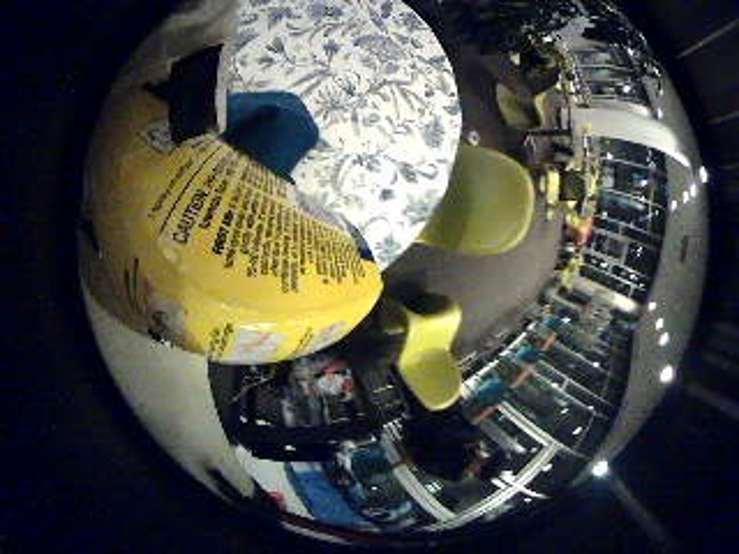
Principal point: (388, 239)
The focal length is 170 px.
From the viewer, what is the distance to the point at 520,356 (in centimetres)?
223.9

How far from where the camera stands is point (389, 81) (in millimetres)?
310

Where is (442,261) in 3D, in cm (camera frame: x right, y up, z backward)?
(46.9, -29.7, -161.7)

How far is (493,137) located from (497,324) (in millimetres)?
3015

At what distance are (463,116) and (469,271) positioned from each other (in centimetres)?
161.5

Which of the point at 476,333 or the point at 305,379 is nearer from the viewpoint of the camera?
the point at 305,379

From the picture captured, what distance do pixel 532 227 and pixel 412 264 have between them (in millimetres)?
2298

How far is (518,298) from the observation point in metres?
2.76

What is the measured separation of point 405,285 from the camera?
1.49 metres

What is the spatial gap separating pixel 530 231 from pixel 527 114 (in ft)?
5.80

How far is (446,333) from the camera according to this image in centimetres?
115.1

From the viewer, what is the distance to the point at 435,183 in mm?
423

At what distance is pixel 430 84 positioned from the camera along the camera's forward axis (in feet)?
1.15

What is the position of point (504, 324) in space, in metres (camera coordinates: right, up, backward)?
(2.199, -1.847, -2.807)

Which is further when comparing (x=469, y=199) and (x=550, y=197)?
(x=550, y=197)

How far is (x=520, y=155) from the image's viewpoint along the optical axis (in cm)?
195.1

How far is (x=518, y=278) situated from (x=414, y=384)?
2.53 m

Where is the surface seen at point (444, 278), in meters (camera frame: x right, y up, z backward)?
(0.518, -0.476, -1.683)

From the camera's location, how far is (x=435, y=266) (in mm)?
1591

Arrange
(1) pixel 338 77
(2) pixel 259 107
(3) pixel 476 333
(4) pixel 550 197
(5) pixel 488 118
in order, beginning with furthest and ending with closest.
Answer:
(3) pixel 476 333 > (4) pixel 550 197 > (5) pixel 488 118 > (1) pixel 338 77 > (2) pixel 259 107

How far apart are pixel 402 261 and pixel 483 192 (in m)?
0.93

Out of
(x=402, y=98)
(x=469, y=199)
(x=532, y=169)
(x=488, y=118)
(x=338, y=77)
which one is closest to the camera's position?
(x=338, y=77)

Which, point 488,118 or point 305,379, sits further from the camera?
point 488,118
